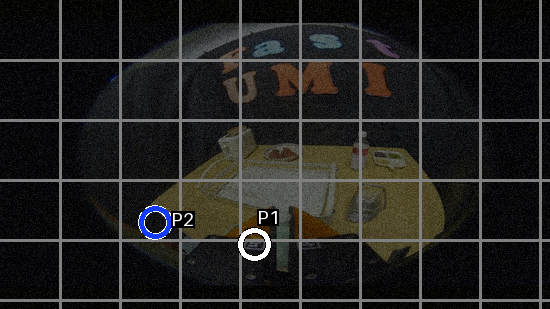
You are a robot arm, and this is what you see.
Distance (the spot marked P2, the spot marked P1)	114cm.
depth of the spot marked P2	75cm.
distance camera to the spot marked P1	8cm.
